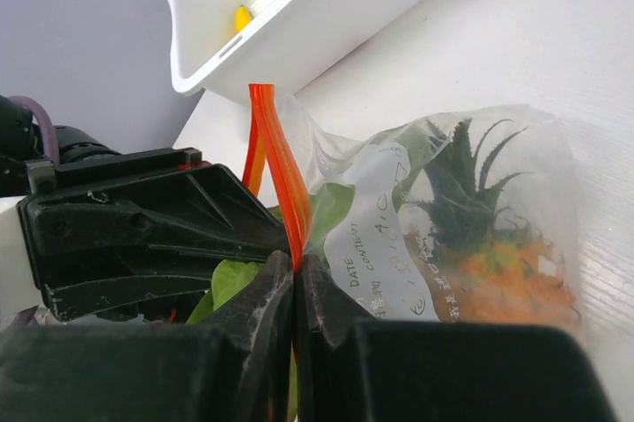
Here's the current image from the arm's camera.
### The pineapple sits on which side of the fingers, left or right? Use a full sentence.
In the photo, the pineapple is found to the right of the gripper.

### The pineapple: still ahead of the fingertips after they advance 14 cm in the direction they face? Return a boolean.
false

